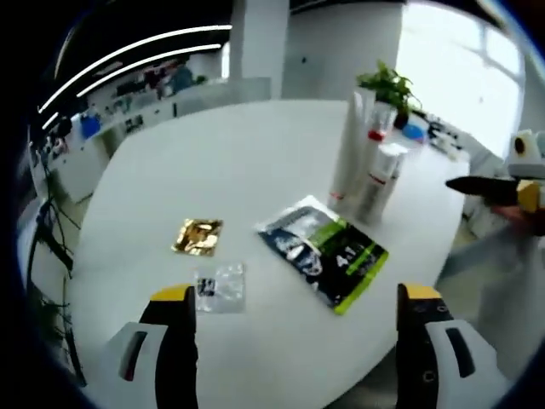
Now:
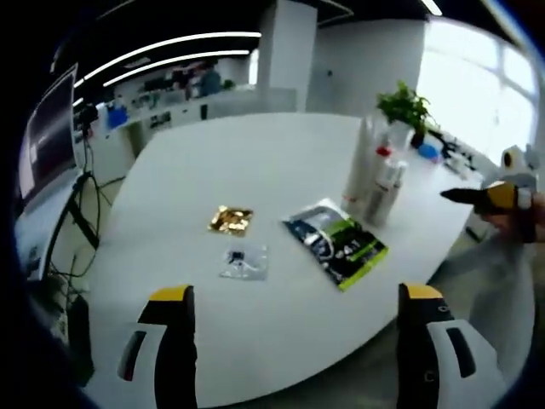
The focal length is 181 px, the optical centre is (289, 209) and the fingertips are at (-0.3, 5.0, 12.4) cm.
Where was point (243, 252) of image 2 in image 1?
[214, 277]
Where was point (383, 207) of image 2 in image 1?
[379, 202]
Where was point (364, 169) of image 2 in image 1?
[354, 159]
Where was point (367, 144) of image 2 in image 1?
[357, 128]
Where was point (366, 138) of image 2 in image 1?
[356, 121]
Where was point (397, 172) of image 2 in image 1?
[395, 161]
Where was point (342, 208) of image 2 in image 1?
[329, 207]
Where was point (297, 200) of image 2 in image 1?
[274, 203]
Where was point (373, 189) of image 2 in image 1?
[367, 183]
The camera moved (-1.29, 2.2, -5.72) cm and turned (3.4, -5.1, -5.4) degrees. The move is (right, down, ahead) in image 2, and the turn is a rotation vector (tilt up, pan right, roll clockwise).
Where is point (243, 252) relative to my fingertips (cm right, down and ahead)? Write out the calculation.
In image 1: (214, 277)
Lens distortion: too large to triangulate
Depth by eye ≈ 25.1 cm
Right of the camera ≈ -6.6 cm
Down from the camera ≈ 6.1 cm
Offset = (right, down, depth) - fingertips = (-6.6, 6.1, 25.1) - (-0.3, 5.0, 12.4) = (-6.3, 1.1, 12.7) cm
Between the fingers? no
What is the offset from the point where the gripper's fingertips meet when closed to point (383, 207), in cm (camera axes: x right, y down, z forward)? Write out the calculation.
In image 1: (379, 202)
Lens distortion: too large to triangulate
Depth by eye ≈ 28.7 cm
Right of the camera ≈ 16.5 cm
Down from the camera ≈ -0.4 cm
Offset = (right, down, depth) - fingertips = (16.5, -0.4, 28.7) - (-0.3, 5.0, 12.4) = (16.8, -5.4, 16.3) cm
Between the fingers? no
